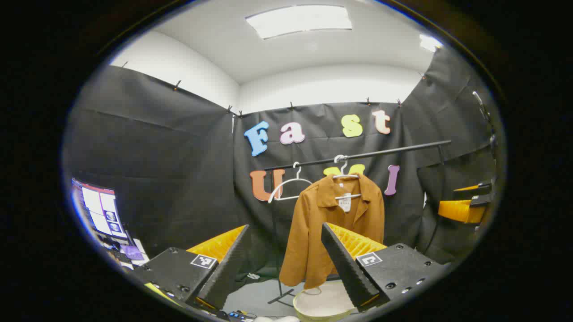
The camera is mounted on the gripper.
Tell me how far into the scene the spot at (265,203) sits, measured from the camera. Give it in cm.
111.9 centimetres.

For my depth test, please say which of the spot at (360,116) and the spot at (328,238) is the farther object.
The spot at (360,116).

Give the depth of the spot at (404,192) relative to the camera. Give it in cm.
87.2 centimetres.

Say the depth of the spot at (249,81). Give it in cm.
198.7 centimetres.

